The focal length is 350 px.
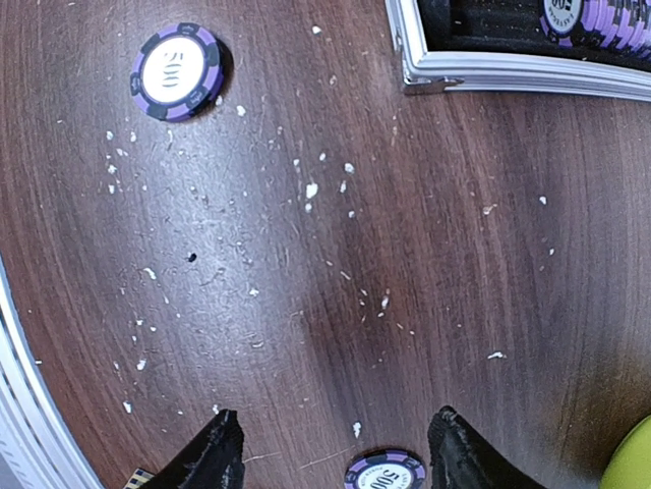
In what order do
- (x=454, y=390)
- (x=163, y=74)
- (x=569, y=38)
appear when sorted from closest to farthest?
(x=569, y=38)
(x=163, y=74)
(x=454, y=390)

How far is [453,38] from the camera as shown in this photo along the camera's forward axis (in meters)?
0.09

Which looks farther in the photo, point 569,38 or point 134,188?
point 134,188

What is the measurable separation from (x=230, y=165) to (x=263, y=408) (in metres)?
0.10

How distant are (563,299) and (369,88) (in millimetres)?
118

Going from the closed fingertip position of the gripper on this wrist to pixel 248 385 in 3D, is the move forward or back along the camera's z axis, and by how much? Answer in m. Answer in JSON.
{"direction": "forward", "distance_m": 0.045}

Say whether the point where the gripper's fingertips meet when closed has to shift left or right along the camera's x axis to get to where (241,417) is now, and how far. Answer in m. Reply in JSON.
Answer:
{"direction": "left", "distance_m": 0.042}

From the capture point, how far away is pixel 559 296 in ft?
0.41

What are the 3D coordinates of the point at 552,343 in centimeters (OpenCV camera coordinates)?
(9.9, 4.5, 12.8)

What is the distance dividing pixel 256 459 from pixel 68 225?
14.5cm

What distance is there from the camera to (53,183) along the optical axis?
0.417 feet

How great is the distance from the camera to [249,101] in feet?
0.39

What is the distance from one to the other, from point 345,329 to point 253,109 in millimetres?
90

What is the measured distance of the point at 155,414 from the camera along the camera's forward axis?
144 millimetres

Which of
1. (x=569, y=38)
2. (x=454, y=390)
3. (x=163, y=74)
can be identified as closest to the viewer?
(x=569, y=38)

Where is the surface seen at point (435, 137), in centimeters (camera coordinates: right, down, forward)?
(3.8, -3.8, 11.7)

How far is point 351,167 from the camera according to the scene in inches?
4.75

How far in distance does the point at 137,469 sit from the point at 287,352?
133 millimetres

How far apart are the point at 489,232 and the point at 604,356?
97 millimetres

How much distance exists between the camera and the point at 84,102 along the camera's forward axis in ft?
0.40

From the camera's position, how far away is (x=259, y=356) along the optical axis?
0.441 ft

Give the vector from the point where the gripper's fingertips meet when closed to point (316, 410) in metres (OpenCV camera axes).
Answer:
(-0.008, 0.018, 0.045)

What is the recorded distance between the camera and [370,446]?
0.14 m

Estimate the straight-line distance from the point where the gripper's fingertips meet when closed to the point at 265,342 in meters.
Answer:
0.05

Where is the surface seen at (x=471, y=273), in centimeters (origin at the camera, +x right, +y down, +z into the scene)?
(5.4, 1.2, 12.5)

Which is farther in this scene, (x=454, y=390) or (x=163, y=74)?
(x=454, y=390)

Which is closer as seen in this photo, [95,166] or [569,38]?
[569,38]
